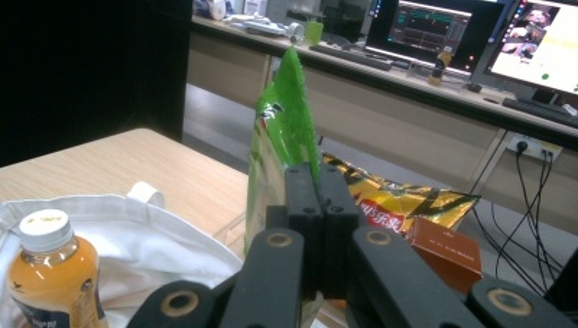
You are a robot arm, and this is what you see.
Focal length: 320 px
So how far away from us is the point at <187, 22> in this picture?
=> ~130cm
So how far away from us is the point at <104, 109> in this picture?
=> ~146cm
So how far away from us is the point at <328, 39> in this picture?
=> ~203cm
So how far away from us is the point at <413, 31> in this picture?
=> ~169cm
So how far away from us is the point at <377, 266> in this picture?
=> ~6cm
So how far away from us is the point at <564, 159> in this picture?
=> ~127cm
